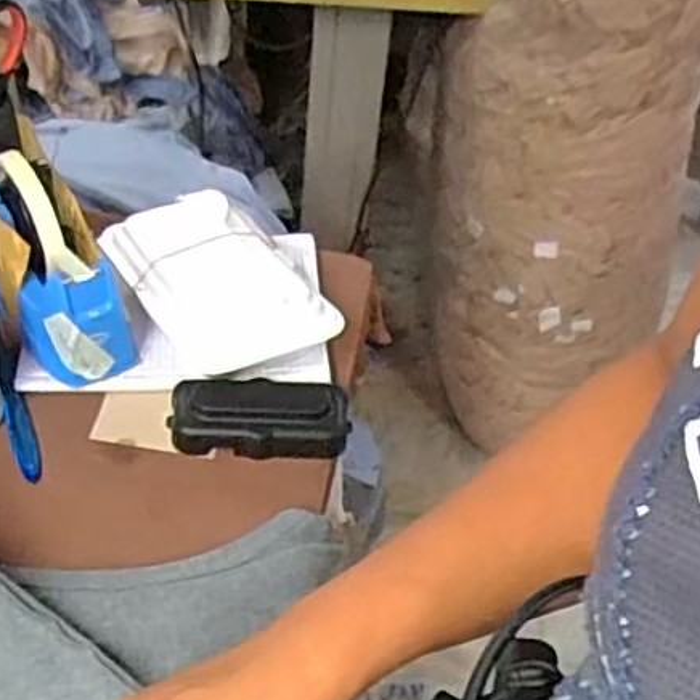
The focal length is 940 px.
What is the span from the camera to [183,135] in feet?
6.22

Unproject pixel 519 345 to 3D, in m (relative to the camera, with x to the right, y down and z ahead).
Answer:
(0.268, -0.004, 1.547)

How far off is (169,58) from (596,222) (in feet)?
2.82

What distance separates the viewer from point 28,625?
44.4 cm

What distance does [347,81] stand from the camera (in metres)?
1.53

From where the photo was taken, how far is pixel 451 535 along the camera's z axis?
0.38 metres

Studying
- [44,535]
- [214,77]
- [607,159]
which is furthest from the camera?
[214,77]

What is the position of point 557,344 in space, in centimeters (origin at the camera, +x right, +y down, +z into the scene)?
(32.5, -0.6, 152.8)

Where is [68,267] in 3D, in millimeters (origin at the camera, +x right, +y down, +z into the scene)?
(-173, -50, 566)

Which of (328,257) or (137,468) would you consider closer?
(137,468)

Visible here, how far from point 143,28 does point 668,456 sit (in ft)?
5.76

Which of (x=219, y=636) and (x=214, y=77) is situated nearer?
(x=219, y=636)

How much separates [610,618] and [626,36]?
1167mm

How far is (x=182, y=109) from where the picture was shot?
1.86 m

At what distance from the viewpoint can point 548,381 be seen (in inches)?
61.87

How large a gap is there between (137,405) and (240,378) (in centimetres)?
6.8

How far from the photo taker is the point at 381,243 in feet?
6.57

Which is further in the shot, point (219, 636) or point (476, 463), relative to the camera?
point (476, 463)

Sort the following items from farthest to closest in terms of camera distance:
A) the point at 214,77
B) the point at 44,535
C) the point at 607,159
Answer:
the point at 214,77
the point at 607,159
the point at 44,535

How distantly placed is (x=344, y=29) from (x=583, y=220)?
0.45 metres

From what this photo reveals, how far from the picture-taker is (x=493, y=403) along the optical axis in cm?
165.3

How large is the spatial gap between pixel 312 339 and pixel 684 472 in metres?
0.39

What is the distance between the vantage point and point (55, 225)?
570mm
